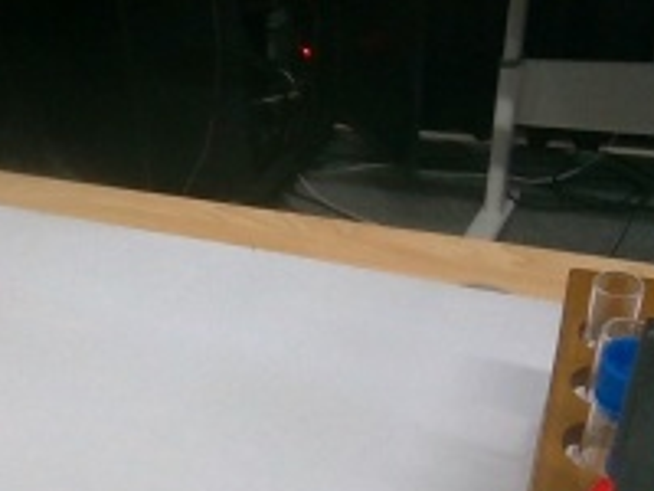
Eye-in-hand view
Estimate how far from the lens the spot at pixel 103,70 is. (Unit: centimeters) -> 157.3 centimeters
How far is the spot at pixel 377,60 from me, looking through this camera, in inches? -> 74.5 inches
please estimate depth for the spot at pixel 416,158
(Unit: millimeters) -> 1828 millimeters
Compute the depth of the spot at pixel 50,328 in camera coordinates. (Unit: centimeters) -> 42.1 centimeters
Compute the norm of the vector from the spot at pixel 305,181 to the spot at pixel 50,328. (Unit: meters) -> 1.689 meters
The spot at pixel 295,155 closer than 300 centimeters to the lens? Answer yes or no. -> yes
